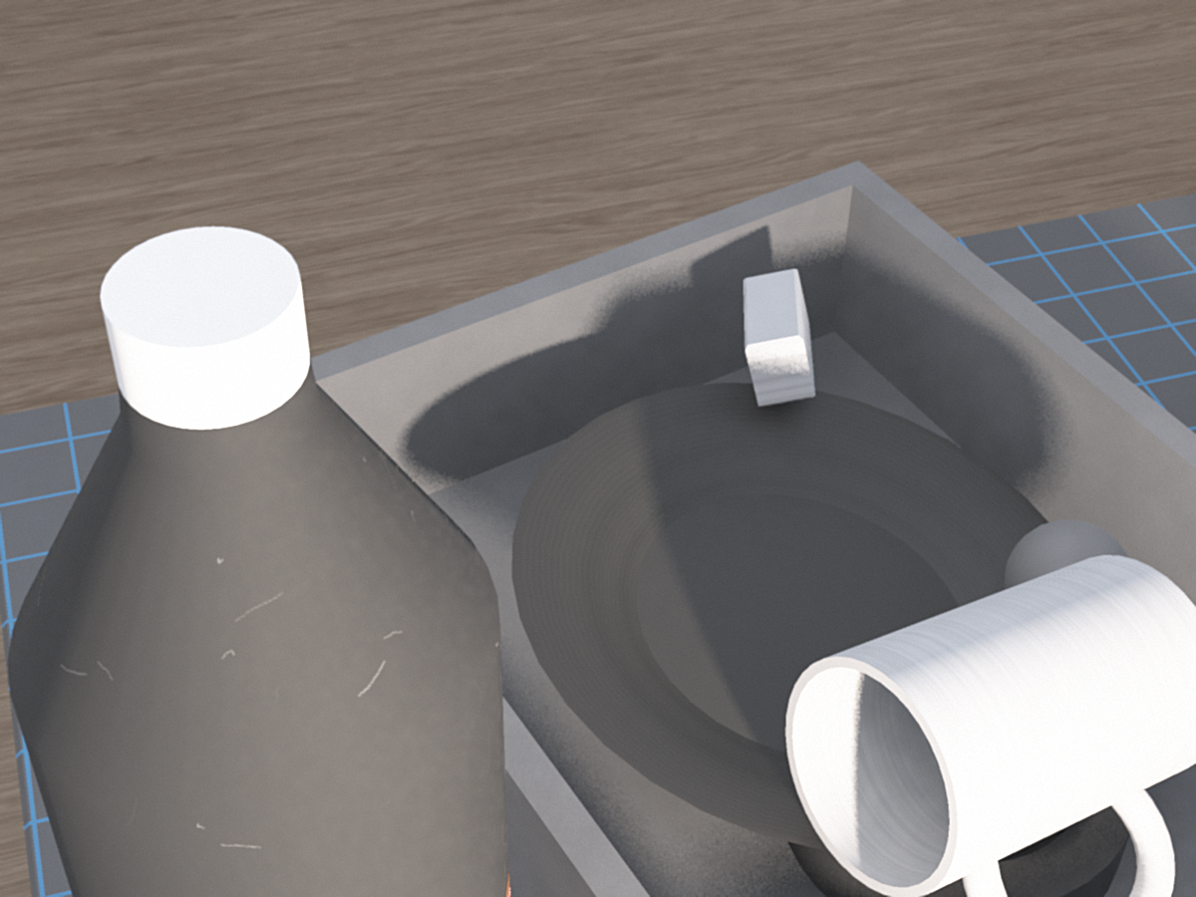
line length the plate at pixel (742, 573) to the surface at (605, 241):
1692mm
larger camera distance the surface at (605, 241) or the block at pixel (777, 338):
The surface at (605, 241)
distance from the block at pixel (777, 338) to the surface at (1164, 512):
140mm
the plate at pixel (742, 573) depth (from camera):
612mm
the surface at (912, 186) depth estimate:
2371mm
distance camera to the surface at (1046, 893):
545mm
